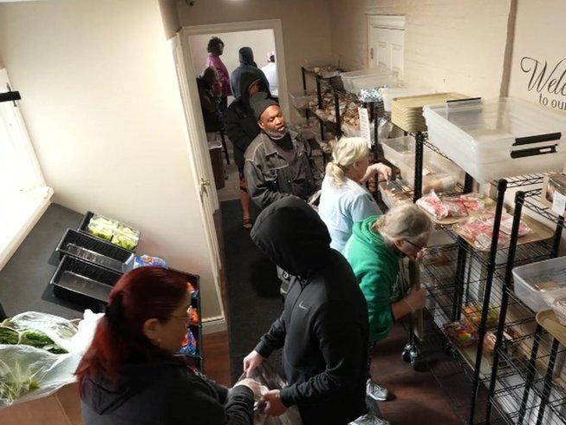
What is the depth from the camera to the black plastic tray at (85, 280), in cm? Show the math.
Opposite edges: (53, 274), (110, 293)
Actual span across the view ~ 30.1 cm
Span in pixels = sqrt((110 - 53)**2 + (293 - 274)**2) = 60 px
Focal length ~ 440 px
Depth = focal length * actual span / span in pixels = 440 * 30.1 / 60 = 220.7 cm
